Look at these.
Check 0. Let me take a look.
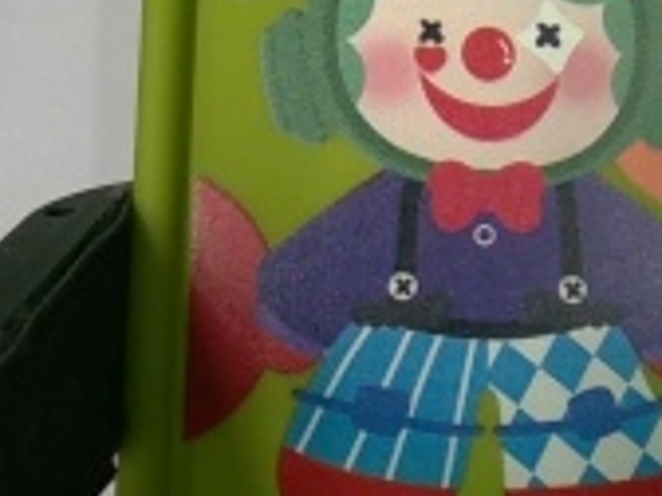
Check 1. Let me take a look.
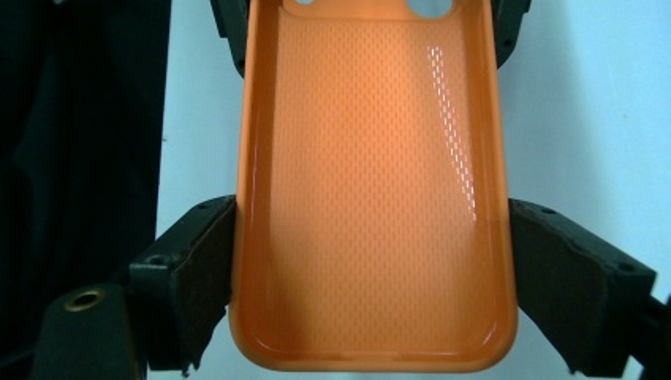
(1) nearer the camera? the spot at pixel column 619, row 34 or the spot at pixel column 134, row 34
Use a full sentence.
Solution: The nearer to the camera, of the spot at pixel column 619, row 34 and the spot at pixel column 134, row 34, is the spot at pixel column 619, row 34.
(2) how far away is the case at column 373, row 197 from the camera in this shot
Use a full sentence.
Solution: The picture puts the case at column 373, row 197 at a depth of 0.096 meters.
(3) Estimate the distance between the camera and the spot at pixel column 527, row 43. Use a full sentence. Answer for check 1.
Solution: The distance from the camera to the spot at pixel column 527, row 43 is 0.198 meters.
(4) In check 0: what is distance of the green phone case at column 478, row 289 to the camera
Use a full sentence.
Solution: The green phone case at column 478, row 289 lies at roughly 0.078 meters from the camera.
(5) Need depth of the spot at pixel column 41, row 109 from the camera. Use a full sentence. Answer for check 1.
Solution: Measured from the camera, the spot at pixel column 41, row 109 is 0.215 meters away.
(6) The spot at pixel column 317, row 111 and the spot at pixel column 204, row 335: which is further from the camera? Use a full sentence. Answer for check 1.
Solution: When the spot at pixel column 317, row 111 and the spot at pixel column 204, row 335 are compared by camera distance, the farther is the spot at pixel column 317, row 111.
